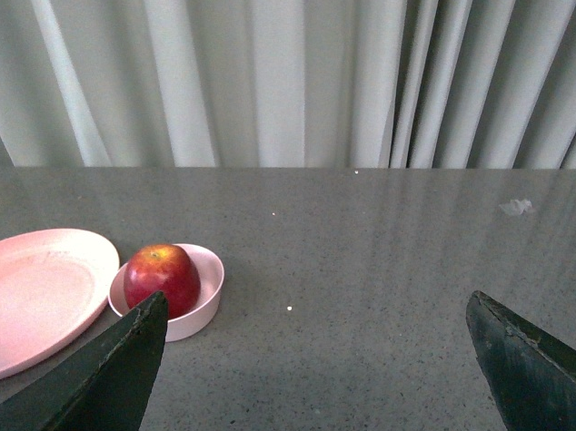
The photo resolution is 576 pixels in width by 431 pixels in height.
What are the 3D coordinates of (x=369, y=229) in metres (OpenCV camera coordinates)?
(0.120, 0.020, 0.537)

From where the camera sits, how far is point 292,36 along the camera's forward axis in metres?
0.58

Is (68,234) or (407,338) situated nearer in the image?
(407,338)

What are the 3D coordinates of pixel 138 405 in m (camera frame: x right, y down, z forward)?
(-0.035, 0.045, 0.084)

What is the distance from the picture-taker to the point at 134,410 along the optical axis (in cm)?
8.2

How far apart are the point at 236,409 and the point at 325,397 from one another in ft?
0.26

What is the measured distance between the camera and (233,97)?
665mm

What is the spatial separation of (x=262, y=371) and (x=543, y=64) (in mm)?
633

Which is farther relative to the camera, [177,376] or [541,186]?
[541,186]

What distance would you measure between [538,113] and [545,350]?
0.74 m

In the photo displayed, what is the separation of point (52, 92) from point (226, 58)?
0.33 metres

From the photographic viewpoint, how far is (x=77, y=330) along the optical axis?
0.36m

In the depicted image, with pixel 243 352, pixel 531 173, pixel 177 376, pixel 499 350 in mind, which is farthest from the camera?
pixel 531 173

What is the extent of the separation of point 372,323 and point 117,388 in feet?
1.13

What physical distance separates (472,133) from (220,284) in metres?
0.54

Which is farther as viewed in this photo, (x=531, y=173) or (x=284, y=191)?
(x=531, y=173)

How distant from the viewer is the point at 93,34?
585 millimetres

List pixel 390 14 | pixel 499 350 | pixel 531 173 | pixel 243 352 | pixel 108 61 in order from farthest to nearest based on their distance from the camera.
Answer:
1. pixel 531 173
2. pixel 108 61
3. pixel 390 14
4. pixel 243 352
5. pixel 499 350

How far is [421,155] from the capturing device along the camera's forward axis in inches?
27.35

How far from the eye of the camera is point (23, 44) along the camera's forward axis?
0.62 meters

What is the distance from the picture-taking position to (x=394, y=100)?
2.058 ft

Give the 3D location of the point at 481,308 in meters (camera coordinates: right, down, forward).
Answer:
(0.051, 0.024, 0.093)

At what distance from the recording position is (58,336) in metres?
0.37
